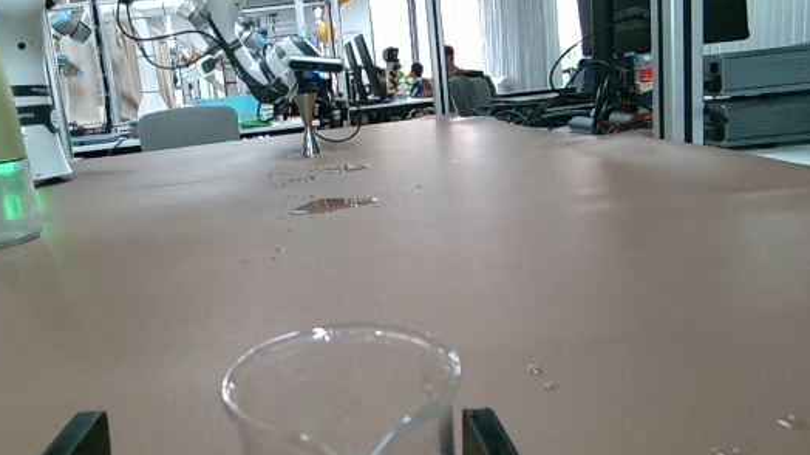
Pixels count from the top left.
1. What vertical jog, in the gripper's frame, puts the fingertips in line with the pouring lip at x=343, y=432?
It's 1.1 in down.
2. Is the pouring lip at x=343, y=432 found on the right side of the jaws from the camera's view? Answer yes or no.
Yes.
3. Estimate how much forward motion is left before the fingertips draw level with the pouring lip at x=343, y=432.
1.8 in in the pointing direction.
